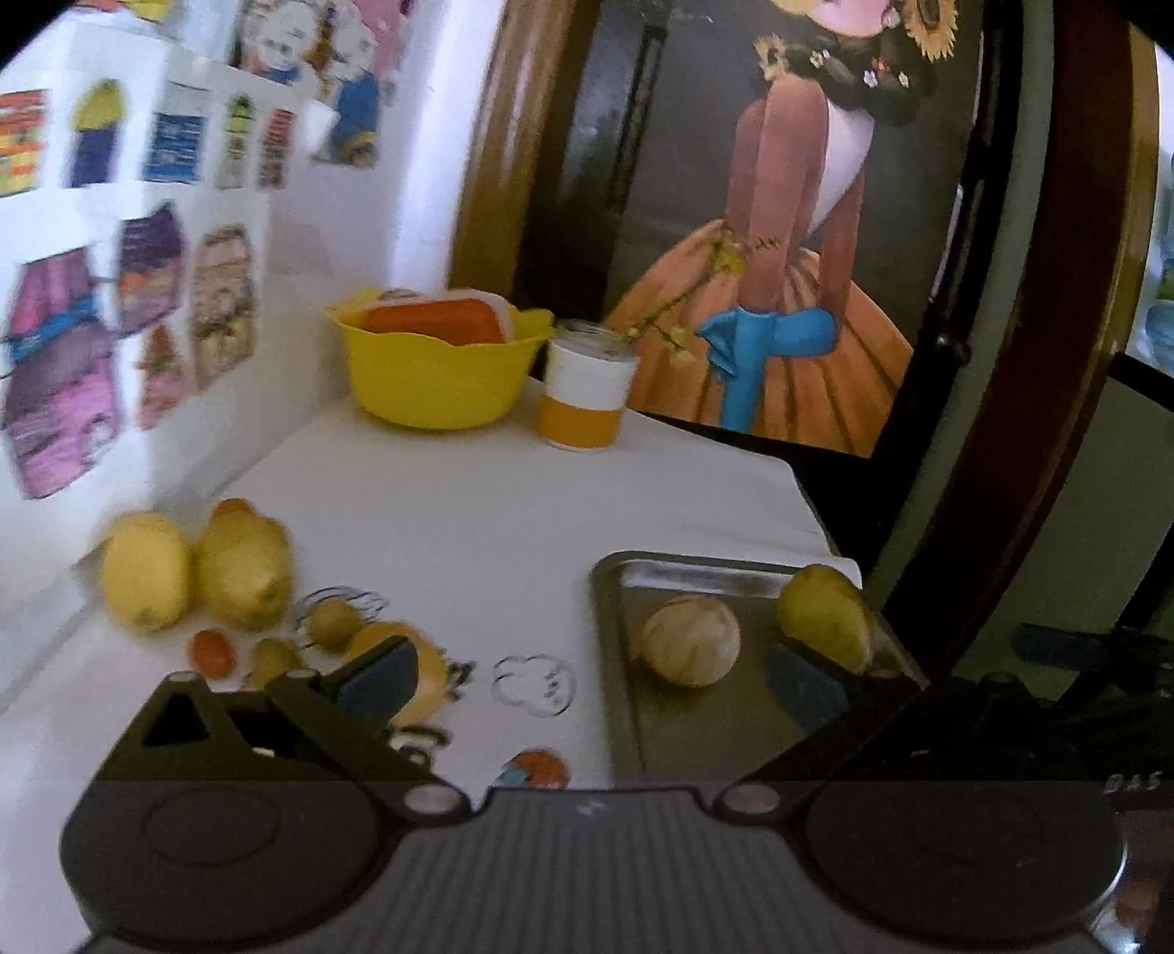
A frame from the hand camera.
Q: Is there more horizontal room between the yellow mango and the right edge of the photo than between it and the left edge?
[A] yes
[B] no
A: B
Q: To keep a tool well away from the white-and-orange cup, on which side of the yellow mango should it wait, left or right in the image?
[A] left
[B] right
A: B
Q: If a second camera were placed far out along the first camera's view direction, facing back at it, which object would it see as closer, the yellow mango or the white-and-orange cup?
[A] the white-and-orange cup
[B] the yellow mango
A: A
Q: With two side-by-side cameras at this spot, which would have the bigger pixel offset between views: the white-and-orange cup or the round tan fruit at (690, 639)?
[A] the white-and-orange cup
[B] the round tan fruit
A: B
